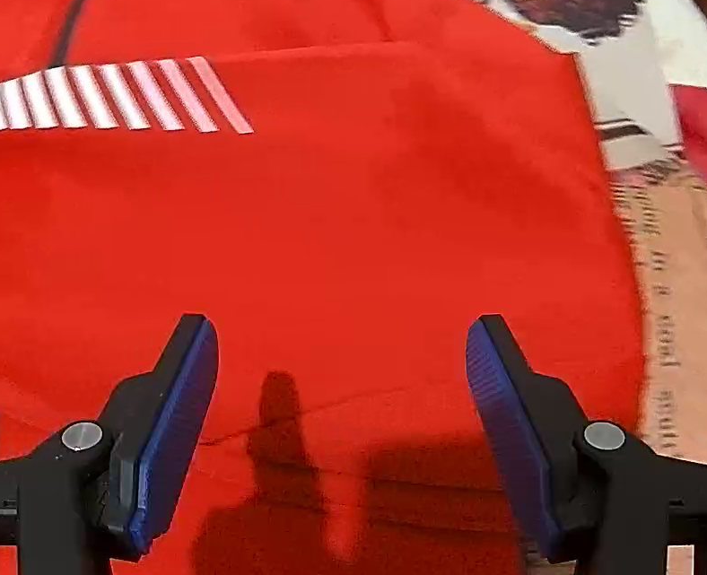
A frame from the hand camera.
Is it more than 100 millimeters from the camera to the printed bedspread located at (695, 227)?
Yes.
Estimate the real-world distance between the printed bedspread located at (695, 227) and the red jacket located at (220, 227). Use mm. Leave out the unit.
192
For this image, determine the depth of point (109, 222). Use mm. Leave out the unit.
192
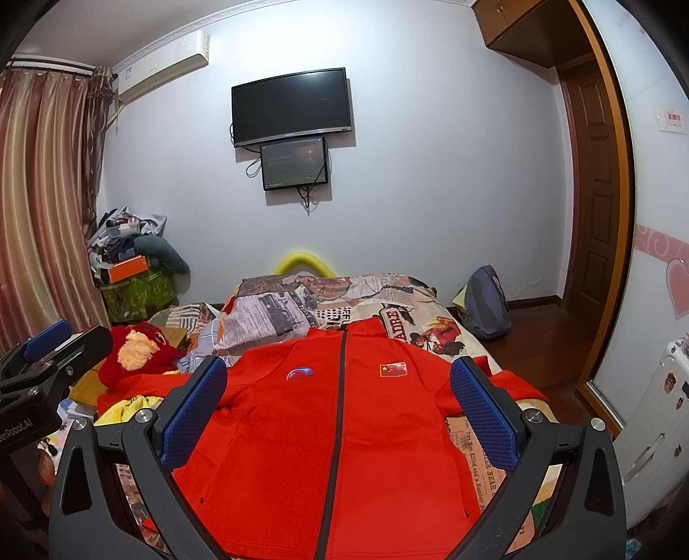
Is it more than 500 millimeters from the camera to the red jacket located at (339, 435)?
No.
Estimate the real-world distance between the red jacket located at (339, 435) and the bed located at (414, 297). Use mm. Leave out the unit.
578
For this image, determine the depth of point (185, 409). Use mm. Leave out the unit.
72
